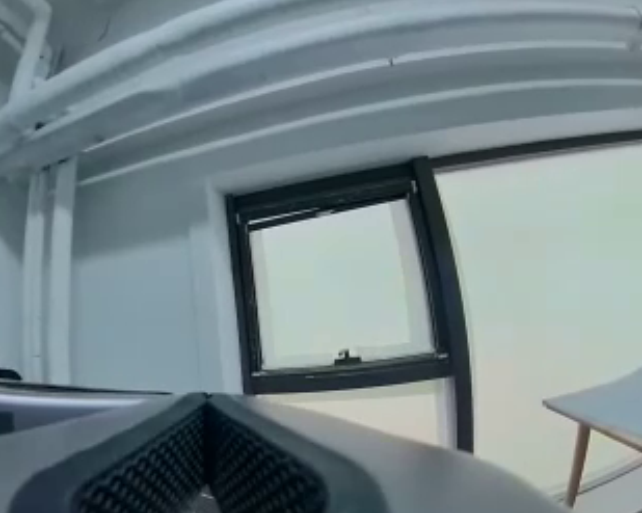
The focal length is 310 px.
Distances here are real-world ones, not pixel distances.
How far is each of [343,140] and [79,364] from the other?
4.770 ft

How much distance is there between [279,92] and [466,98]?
74.6 centimetres

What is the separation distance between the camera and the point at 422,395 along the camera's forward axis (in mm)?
1356

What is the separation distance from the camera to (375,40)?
90.3 cm

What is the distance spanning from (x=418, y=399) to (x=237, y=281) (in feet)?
3.07

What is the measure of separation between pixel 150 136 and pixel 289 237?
2.552 ft

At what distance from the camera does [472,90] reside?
1.21 meters

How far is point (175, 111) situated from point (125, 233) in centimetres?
58.0

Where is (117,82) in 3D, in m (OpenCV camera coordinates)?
(-0.593, -0.547, 0.740)

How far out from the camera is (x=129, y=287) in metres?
1.12

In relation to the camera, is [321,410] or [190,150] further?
[321,410]

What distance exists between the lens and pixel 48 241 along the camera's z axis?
949 millimetres

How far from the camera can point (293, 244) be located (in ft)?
4.78

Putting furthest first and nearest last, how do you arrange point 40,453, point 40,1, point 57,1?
point 57,1 → point 40,1 → point 40,453

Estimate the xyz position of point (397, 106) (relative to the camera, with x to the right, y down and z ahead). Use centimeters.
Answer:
(32.3, -57.0, 120.1)

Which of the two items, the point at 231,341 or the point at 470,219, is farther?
the point at 470,219

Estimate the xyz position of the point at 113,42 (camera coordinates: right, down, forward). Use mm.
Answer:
(-992, -1123, 1161)

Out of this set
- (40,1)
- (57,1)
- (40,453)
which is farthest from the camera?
(57,1)

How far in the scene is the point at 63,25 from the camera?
117.1cm

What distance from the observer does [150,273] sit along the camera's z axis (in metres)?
1.13

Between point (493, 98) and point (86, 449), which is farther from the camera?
point (493, 98)

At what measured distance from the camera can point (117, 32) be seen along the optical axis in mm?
1173

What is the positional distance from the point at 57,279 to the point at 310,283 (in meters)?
1.07
